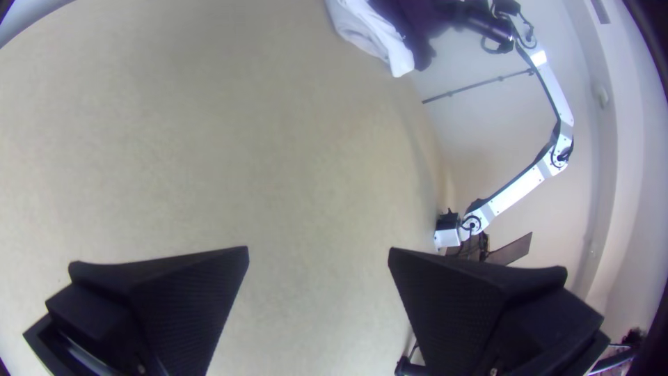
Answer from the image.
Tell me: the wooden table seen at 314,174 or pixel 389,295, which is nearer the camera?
That would be the wooden table seen at 314,174.

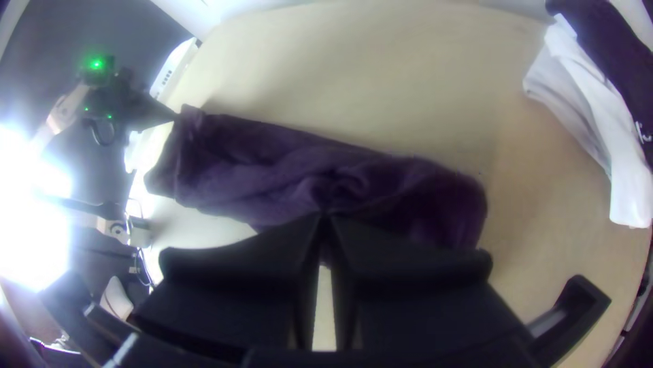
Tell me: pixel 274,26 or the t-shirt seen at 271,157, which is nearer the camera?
That would be the t-shirt seen at 271,157.

